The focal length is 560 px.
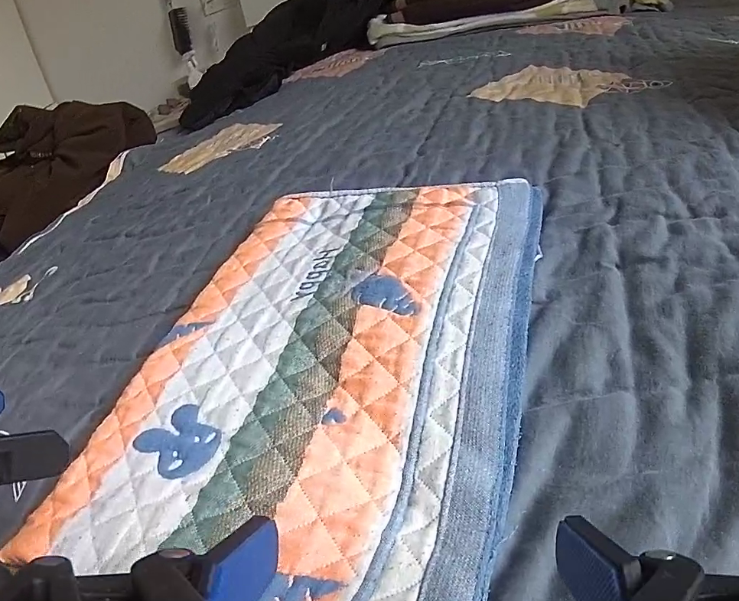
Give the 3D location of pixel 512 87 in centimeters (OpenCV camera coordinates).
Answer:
(19.0, -30.1, 73.8)

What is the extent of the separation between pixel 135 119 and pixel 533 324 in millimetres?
1239

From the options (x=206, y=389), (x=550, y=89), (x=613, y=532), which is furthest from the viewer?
(x=550, y=89)

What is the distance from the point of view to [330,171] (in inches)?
23.94

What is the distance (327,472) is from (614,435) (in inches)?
4.99

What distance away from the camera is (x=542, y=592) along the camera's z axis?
17.8 cm

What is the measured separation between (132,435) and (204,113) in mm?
1023

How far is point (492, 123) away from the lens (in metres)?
0.610

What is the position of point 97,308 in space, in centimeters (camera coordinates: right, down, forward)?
(-26.0, 0.0, 50.1)

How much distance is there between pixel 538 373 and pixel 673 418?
0.074 metres

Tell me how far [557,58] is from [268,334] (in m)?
0.747

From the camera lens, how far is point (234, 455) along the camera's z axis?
25.4 centimetres

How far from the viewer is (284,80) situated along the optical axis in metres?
1.274

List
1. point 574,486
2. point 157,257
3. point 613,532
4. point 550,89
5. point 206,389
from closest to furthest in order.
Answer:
point 613,532
point 574,486
point 206,389
point 157,257
point 550,89

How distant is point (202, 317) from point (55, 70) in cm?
250.1

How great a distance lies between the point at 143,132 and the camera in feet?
4.154

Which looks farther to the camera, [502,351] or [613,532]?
[502,351]

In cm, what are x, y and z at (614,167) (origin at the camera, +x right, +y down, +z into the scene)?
(20.4, -11.9, 44.5)

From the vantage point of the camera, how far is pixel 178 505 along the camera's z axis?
229 mm

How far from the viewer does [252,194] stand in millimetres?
617

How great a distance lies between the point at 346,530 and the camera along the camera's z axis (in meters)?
0.209

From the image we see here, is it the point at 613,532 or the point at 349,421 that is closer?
the point at 613,532

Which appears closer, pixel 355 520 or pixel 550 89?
pixel 355 520
